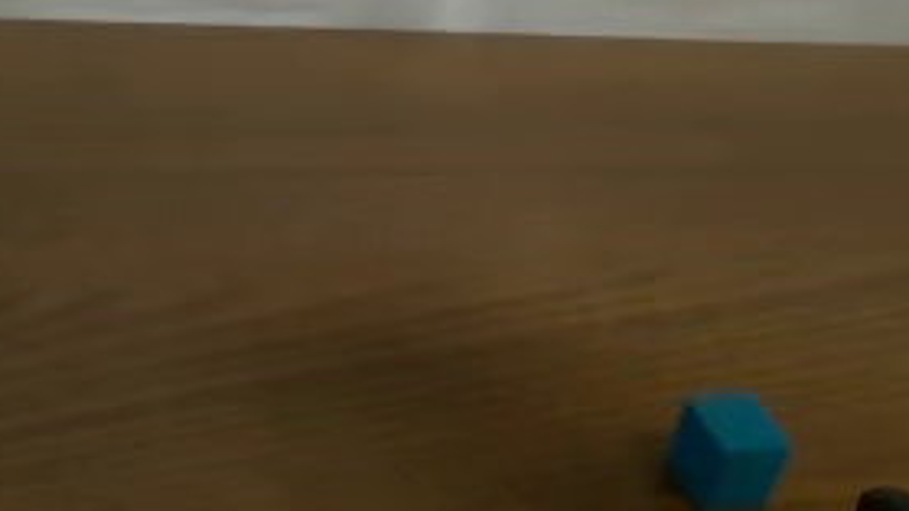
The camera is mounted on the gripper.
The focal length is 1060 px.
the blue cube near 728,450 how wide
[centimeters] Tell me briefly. The real width of the blue cube near 728,450 is roughly 3.8 cm.
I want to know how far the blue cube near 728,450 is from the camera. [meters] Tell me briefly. From the viewpoint of this photo, the blue cube near 728,450 is 0.342 m away.
